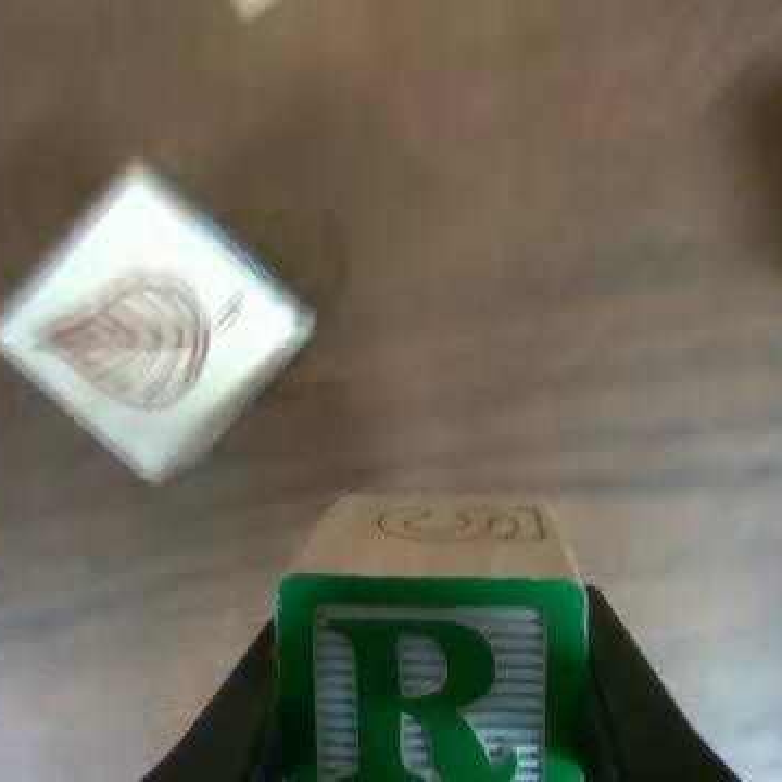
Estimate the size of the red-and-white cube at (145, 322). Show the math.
Actual size: about 3.3 cm
Opposite edges: (60, 247), (240, 405)
Size in pixels = sqrt((240 - 60)^2 + (405 - 247)^2) = 240 px
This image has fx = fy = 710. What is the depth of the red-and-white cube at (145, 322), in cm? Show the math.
Distance from the camera = focal length * actual size / size in pixels = 710 * 3.3 / 240 = 9.8 cm
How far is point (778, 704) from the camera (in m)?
0.138
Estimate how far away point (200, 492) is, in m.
0.131
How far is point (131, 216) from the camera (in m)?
0.098
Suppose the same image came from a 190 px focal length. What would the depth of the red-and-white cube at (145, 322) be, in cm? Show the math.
Distance from the camera = focal length * actual size / size in pixels = 190 * 3.3 / 240 = 2.6 cm
